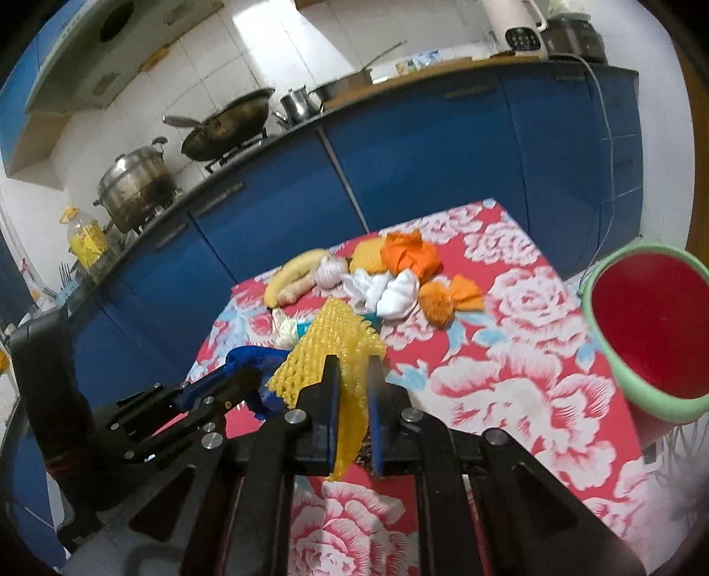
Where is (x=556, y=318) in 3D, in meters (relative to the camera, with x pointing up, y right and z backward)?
(-0.024, 0.193, -0.204)

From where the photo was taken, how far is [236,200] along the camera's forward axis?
22.96 inches

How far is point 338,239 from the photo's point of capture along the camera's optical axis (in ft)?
2.184

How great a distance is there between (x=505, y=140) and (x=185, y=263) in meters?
0.918

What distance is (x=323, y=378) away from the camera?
0.105 meters

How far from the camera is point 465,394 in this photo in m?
0.200

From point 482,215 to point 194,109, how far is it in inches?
45.62

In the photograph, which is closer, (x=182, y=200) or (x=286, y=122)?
(x=182, y=200)

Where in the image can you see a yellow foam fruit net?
(328, 337)

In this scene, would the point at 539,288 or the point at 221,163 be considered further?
the point at 221,163

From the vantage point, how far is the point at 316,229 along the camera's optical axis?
0.646 meters

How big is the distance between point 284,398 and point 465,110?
2.189ft

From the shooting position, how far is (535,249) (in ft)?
0.924

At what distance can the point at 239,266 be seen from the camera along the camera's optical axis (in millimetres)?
682

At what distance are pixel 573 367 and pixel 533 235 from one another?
688 mm

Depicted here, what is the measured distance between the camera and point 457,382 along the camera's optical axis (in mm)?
211

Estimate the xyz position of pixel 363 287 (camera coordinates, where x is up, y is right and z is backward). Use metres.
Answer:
(0.007, 0.013, -0.310)

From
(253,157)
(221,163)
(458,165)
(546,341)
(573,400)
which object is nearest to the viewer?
(573,400)
